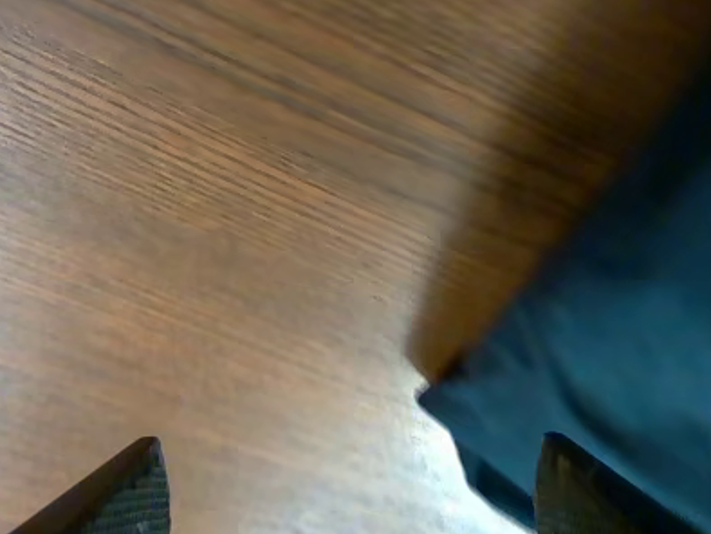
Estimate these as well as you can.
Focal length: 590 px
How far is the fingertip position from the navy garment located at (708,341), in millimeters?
My estimate: 96 millimeters.

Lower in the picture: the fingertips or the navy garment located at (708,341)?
The fingertips are lower in the picture.

